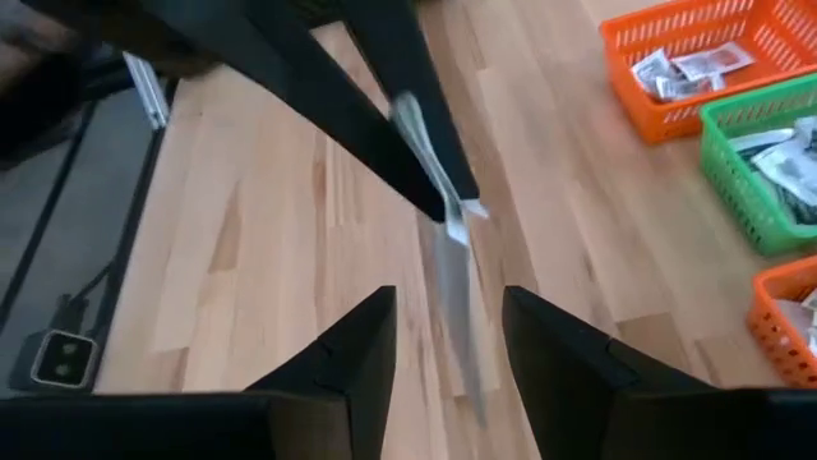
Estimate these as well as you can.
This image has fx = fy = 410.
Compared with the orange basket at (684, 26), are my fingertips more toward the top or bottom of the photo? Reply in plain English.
The fingertips are nearer the bottom of the photo than the orange basket at (684, 26).

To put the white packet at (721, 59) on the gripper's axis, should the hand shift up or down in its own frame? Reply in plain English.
In the end effector's frame, the vertical direction toward the white packet at (721, 59) is up.

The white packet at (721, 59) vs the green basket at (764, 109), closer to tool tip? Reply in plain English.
For the white packet at (721, 59) versus the green basket at (764, 109), the item nearer the tool tip is the green basket.

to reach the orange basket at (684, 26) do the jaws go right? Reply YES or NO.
YES

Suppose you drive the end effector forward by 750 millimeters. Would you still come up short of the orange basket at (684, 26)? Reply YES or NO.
NO

